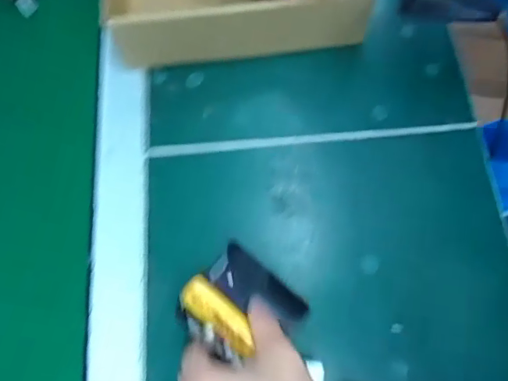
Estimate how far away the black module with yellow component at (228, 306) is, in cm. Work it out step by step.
Endpoints: (226, 247), (301, 322)
True size ≈ 7.8 cm
Apparent size = √((301 − 226)² + (322 − 247)²) = 106 px
Focal length ≈ 470 px
Depth = focal length × true size / apparent size = 470 × 7.8 / 106 = 34.6 cm
